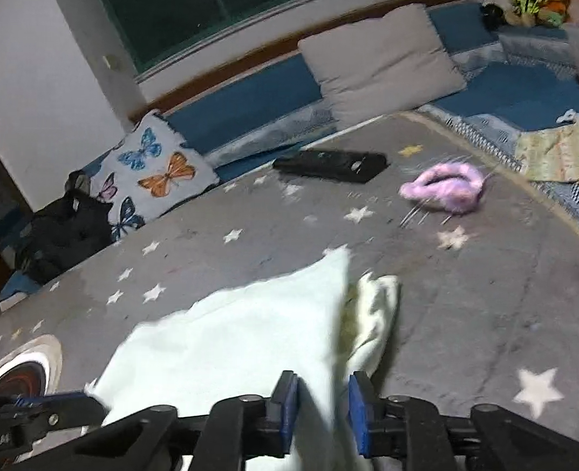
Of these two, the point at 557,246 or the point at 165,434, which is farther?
the point at 557,246

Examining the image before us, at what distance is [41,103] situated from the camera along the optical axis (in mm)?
1792

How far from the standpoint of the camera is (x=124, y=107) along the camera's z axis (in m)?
2.027

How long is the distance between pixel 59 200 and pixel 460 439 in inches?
80.35

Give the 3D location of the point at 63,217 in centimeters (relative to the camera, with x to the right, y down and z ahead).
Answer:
(-104.0, -11.0, 164.2)

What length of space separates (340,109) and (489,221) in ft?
4.826

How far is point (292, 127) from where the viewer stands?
5.806 feet

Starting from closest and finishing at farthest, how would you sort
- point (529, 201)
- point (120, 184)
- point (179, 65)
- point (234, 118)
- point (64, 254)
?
point (529, 201) → point (64, 254) → point (120, 184) → point (234, 118) → point (179, 65)

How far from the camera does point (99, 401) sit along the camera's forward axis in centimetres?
20.9

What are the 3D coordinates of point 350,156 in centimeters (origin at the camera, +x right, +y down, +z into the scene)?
(6.0, -8.0, 39.7)

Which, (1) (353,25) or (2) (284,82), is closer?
(1) (353,25)

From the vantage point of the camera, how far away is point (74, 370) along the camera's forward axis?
0.328 meters

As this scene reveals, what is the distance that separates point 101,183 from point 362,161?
158.0 centimetres

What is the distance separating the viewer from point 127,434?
0.247 feet

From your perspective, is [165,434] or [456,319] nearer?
[165,434]

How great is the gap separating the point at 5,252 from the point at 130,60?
1.862m

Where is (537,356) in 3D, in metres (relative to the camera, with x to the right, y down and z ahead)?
(0.115, 0.053, 0.153)

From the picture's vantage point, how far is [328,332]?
0.165m

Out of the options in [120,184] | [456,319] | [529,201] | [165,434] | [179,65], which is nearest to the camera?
[165,434]

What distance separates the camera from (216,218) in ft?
1.524

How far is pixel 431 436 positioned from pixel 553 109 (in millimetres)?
1273

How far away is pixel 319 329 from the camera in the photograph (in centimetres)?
17.0

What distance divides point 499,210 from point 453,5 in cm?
178.8
